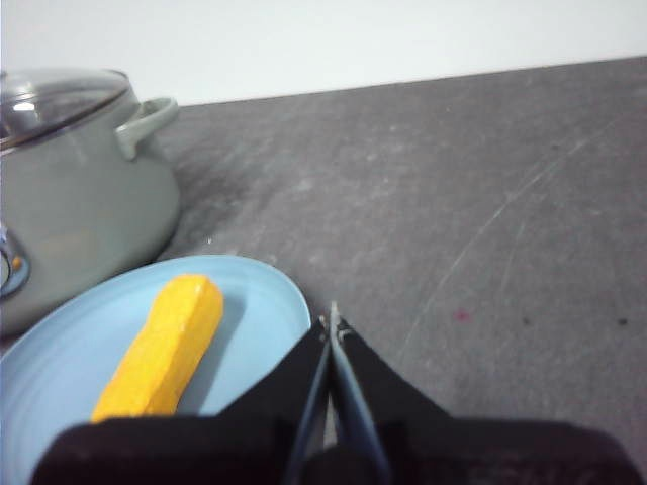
I need to know which of the spot at (59, 138) and the spot at (359, 385) is farther from the camera.
1: the spot at (359, 385)
2: the spot at (59, 138)
2: the spot at (59, 138)
Give an estimate of the distance between the spot at (31, 130) and the spot at (359, 385).
1: 55.9 cm
2: 29.8 cm
3: 15.9 cm
2: 29.8 cm
For this image, determine the depth of the spot at (31, 130).
1: 29.1 cm
2: 51.0 cm
3: 16.6 cm
1: 29.1 cm
I need the actual distance from the spot at (417, 337) to the spot at (23, 432), not the on-screen one.
1: 23.5 cm
2: 42.5 cm
3: 13.0 cm
1: 23.5 cm
Please tell me the depth of the spot at (23, 432) as seen from the camera.
1: 50.7 cm
2: 26.1 cm
2: 26.1 cm
